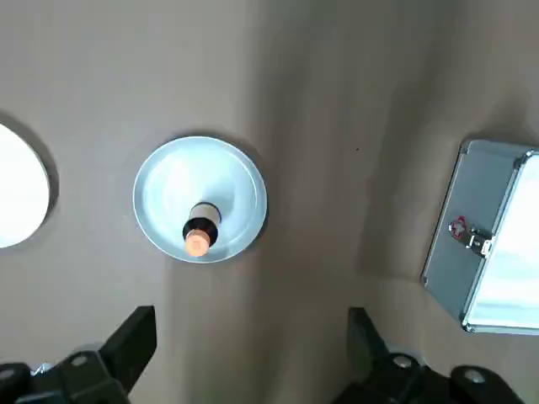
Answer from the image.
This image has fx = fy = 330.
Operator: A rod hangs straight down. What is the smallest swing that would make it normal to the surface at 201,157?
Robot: 5 deg.
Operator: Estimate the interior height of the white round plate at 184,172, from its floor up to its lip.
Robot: 0.013 meters.
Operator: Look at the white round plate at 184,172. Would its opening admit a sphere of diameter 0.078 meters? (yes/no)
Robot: Yes.
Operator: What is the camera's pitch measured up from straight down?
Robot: 18 deg.
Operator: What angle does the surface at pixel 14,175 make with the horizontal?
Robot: 6 deg.
